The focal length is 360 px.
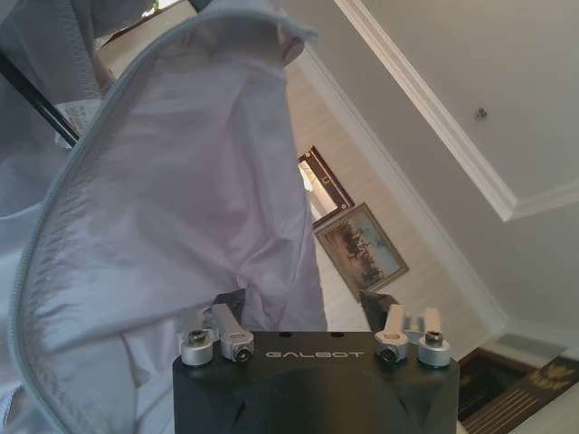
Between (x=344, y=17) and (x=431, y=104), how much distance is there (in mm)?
1060

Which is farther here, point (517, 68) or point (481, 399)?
point (481, 399)

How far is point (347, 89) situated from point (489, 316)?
270.4cm

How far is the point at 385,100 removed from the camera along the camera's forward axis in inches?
124.74

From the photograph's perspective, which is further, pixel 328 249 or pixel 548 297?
pixel 328 249

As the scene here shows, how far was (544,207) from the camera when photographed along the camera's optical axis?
222.5 centimetres

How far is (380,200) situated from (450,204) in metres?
0.70

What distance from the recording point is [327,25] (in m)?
3.32

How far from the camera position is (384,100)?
320.1 cm

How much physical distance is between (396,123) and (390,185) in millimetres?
713

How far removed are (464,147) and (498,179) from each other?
1.109 ft

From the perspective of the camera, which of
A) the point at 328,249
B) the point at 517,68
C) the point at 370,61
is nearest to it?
the point at 517,68

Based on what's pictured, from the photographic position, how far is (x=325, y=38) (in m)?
3.43

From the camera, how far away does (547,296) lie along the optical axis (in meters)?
2.67

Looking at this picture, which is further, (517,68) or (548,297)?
(548,297)

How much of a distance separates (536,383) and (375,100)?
8.436ft

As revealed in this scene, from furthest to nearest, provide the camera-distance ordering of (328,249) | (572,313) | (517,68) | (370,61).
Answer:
(328,249) → (370,61) → (572,313) → (517,68)

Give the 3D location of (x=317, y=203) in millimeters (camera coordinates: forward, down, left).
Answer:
(3626, -157, -337)

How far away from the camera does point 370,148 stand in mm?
3780

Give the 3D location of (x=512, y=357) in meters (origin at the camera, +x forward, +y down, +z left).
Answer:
(2.884, 1.142, -1.874)

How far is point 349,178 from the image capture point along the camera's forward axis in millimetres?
3728

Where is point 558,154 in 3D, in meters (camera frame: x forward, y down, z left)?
(2.037, -0.379, -1.592)

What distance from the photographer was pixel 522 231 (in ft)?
8.27
